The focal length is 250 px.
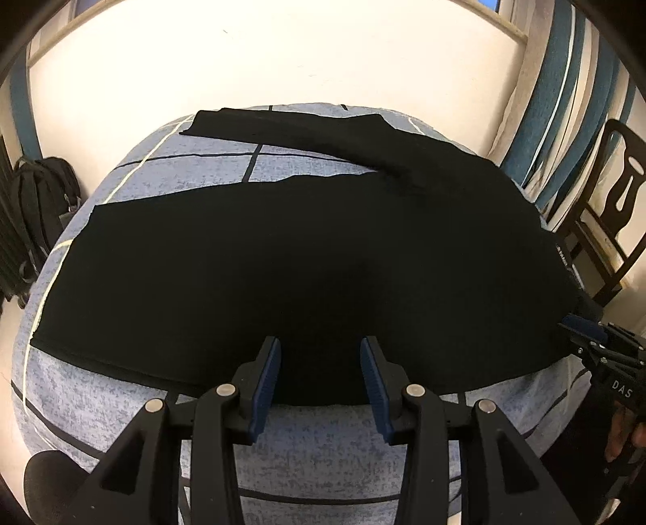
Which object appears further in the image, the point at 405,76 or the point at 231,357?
the point at 405,76

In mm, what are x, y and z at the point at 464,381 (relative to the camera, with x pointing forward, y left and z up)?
(125, -89, -64)

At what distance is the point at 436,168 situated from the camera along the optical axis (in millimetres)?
281

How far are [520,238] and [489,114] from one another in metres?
0.62

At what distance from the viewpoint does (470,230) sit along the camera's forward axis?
21.0 cm

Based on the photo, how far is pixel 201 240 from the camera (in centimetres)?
16.4

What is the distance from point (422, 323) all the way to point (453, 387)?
0.04 m

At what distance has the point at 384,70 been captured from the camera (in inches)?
18.03

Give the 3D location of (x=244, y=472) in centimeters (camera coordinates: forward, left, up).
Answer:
(8.6, 3.5, -9.1)

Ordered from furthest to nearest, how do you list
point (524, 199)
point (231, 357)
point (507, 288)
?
point (524, 199)
point (507, 288)
point (231, 357)

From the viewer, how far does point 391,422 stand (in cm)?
6.8

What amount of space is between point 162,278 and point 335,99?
2.046 feet

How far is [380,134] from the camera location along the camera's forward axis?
0.32 meters

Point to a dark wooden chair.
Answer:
[605,218]

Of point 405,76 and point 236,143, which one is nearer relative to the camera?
point 236,143

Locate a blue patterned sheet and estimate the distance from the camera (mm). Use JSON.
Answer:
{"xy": [323, 444], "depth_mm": 100}

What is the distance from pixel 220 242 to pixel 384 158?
0.717 feet

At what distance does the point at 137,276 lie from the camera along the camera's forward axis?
138 millimetres

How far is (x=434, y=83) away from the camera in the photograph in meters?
0.47

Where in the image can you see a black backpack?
(40, 194)
